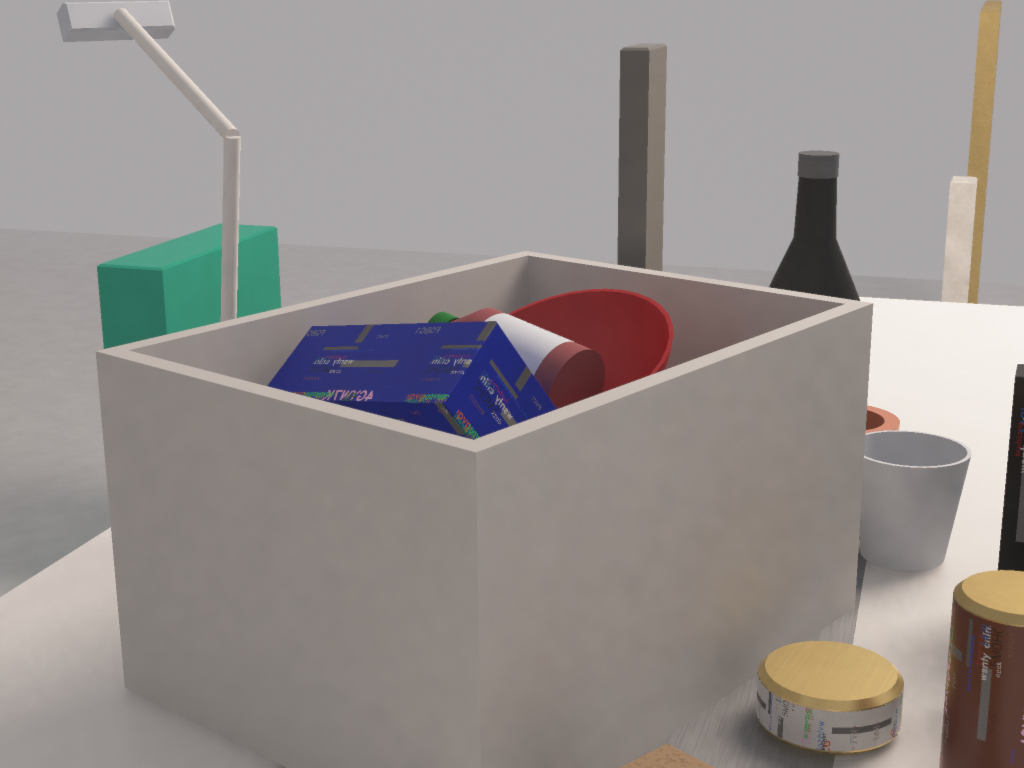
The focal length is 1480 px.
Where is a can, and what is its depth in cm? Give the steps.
Pixel: (829, 697)
Edges: (757, 694), (902, 701)
Size in pixels = sqrt((902 - 757)**2 + (701 - 694)**2) = 145 px
Real size ~ 8.2 cm
Depth = focal length * real size / size in pixels = 1480 * 8.2 / 145 = 83.7 cm
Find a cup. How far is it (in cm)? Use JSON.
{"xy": [910, 497], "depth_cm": 108.3}
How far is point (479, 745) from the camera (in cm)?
73.5
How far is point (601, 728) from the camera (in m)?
0.818
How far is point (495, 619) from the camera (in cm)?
72.6
